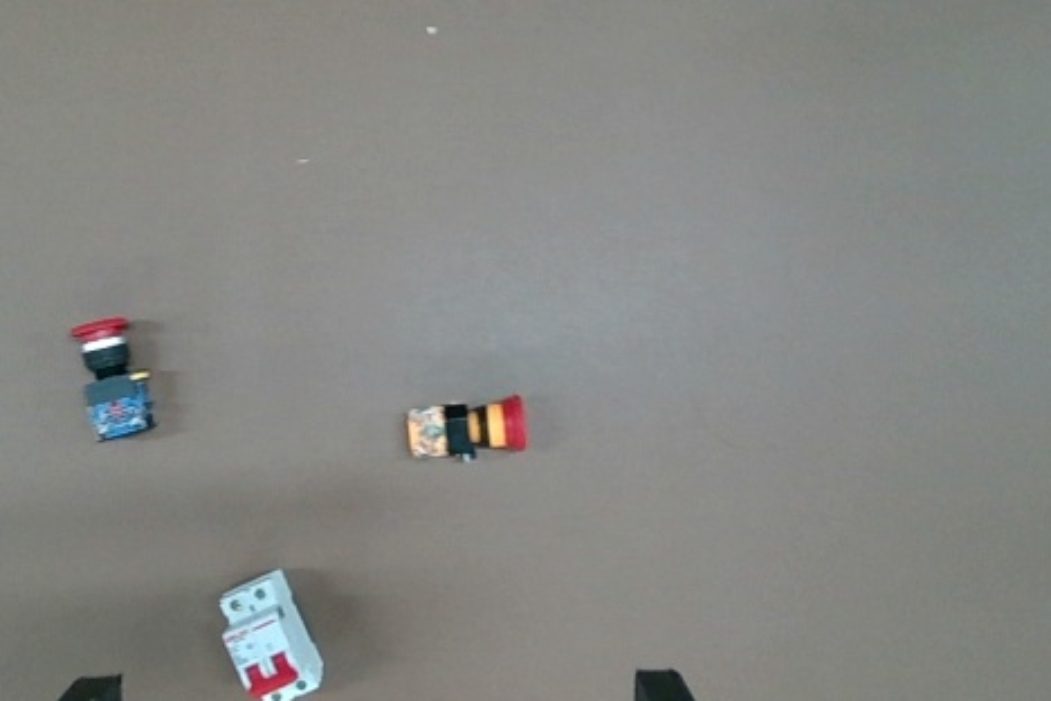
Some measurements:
[request] How far back from the lens is the white circuit breaker @ column 268, row 643?
[reply] approx. 532mm
[request] Length of the white circuit breaker @ column 268, row 643?
[reply] approx. 78mm
